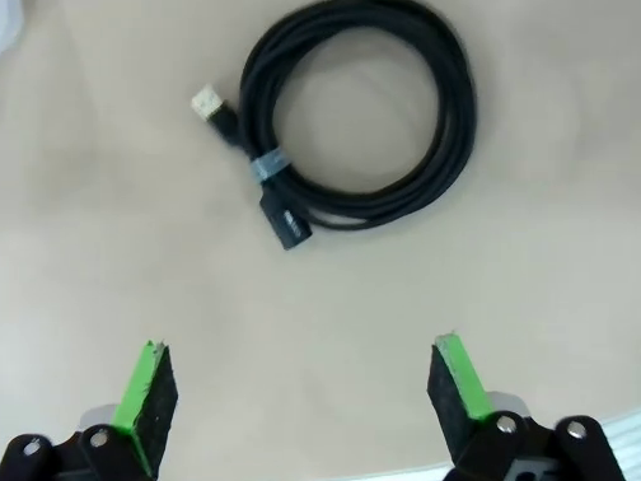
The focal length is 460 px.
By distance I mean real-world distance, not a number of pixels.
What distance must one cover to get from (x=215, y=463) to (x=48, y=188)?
0.785ft

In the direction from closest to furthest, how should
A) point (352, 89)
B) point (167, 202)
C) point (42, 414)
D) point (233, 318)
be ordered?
point (352, 89) < point (167, 202) < point (233, 318) < point (42, 414)

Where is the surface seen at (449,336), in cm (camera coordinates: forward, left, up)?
(13.7, -4.0, -3.0)

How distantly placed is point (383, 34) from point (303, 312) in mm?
165

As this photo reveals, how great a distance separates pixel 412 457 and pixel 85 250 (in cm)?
27.3

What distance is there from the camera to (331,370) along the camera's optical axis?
0.952ft

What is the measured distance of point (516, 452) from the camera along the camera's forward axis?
91 millimetres

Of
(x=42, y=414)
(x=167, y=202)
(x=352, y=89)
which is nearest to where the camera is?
(x=352, y=89)

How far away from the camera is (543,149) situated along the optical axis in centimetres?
23.5

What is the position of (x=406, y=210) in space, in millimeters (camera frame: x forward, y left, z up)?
(234, -44, 15)

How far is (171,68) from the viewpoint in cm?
23.4

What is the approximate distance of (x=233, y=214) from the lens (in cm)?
25.9

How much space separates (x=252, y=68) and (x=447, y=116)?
0.330 feet

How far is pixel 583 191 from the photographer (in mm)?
241

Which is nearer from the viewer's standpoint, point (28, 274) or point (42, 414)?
point (28, 274)

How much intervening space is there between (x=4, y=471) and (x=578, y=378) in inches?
12.98

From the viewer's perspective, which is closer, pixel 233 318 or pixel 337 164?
pixel 337 164

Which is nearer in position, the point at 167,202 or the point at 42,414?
the point at 167,202

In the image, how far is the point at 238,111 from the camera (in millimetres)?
240

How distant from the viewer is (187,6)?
0.222 m

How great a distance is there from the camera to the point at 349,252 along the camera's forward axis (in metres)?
0.262

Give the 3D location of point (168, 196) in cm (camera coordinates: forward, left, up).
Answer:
(25.8, 8.8, 2.5)

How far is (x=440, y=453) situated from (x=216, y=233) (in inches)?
8.88
